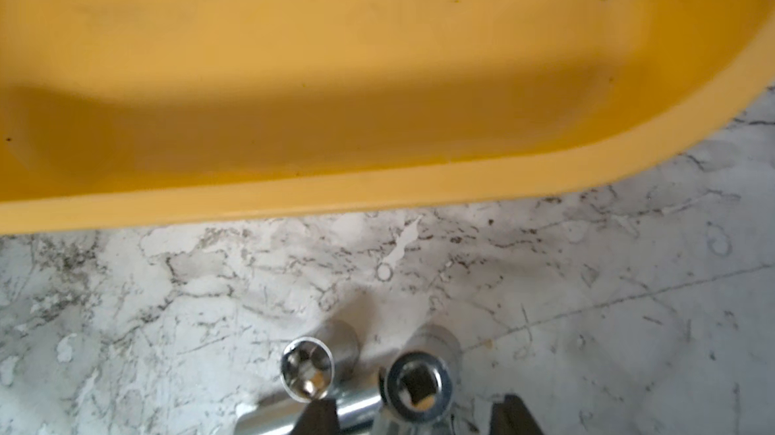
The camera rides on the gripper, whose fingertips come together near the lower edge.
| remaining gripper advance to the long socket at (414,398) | 1.1 cm |
